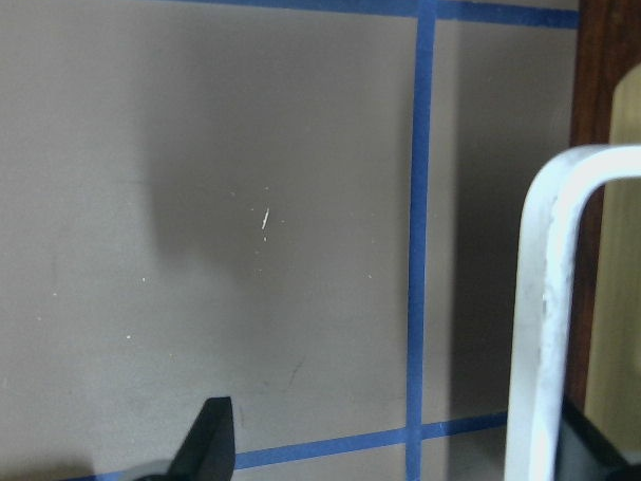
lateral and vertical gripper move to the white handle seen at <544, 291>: Right: 5 cm; up: 4 cm.
